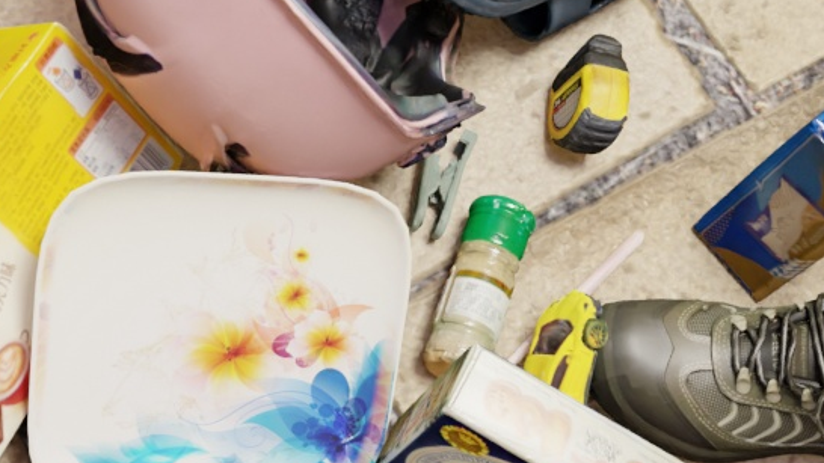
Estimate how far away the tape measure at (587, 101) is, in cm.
86.4
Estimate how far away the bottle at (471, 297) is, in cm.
80.9
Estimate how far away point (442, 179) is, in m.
0.83
